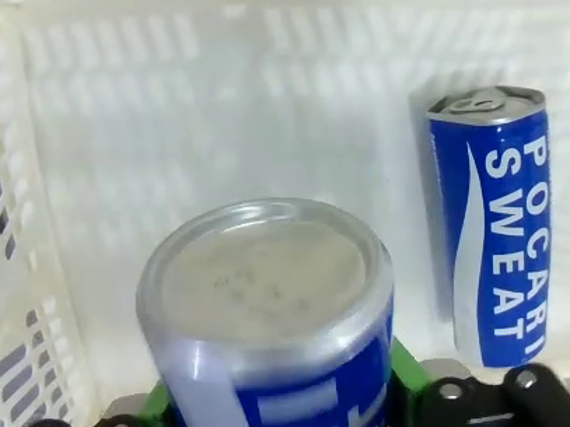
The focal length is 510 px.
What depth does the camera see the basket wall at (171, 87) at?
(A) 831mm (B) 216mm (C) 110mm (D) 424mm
B
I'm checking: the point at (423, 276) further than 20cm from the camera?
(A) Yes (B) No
A
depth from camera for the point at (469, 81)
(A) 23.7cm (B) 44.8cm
A
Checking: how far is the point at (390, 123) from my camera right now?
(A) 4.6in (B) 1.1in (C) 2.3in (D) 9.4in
D
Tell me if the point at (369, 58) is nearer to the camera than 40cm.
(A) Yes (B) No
A
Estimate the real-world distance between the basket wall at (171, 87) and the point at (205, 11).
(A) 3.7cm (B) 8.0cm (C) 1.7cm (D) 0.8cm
A
